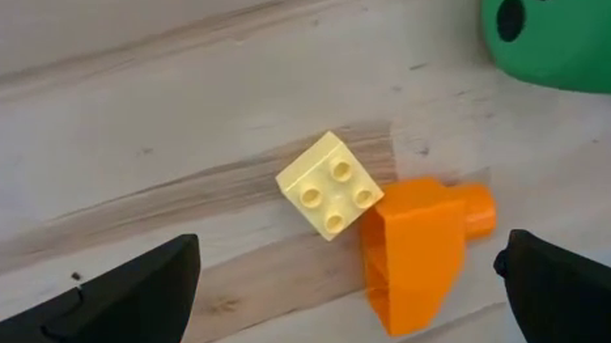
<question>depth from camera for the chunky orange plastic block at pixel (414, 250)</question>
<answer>6.9 inches</answer>
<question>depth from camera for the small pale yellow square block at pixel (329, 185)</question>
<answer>6.7 inches</answer>
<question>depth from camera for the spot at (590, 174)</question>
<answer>9.0 inches</answer>
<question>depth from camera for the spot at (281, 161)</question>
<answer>7.2 inches</answer>
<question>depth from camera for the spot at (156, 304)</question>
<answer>3.3 inches</answer>
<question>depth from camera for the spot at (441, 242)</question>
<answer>7.0 inches</answer>
